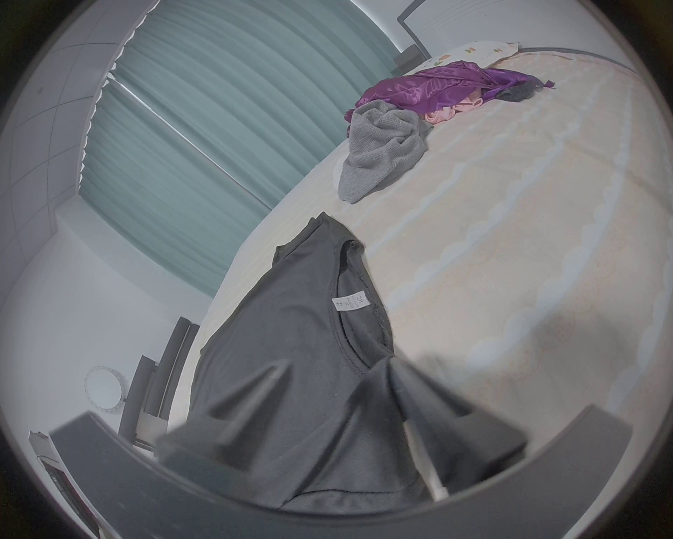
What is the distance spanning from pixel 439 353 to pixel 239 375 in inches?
11.42

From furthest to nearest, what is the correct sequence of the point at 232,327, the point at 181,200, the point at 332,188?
the point at 181,200, the point at 332,188, the point at 232,327

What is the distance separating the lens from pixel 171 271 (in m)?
1.889

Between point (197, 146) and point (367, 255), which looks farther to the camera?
point (197, 146)

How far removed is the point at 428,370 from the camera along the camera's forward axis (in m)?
0.105

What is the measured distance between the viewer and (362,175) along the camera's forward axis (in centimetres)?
29.0

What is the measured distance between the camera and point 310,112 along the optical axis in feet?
3.573

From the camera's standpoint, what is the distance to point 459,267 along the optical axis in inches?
4.99

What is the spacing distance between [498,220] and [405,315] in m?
0.114

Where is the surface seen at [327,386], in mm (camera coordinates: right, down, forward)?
(-8, 102, 141)

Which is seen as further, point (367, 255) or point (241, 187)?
point (241, 187)

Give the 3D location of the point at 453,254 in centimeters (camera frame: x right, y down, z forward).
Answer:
(9.8, -1.2, 13.5)

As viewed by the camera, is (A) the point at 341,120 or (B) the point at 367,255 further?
(A) the point at 341,120

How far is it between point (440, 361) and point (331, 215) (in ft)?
1.043

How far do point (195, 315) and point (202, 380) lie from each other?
7.332ft

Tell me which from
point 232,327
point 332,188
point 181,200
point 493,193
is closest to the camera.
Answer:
point 493,193

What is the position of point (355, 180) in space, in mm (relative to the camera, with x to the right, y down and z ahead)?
(34, -159, 305)

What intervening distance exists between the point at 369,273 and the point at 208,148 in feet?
5.761

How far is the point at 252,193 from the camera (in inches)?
57.15

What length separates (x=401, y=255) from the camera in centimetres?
17.6

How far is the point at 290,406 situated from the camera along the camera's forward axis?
0.152m

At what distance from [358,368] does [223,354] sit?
35.2 cm

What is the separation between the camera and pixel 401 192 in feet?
0.775
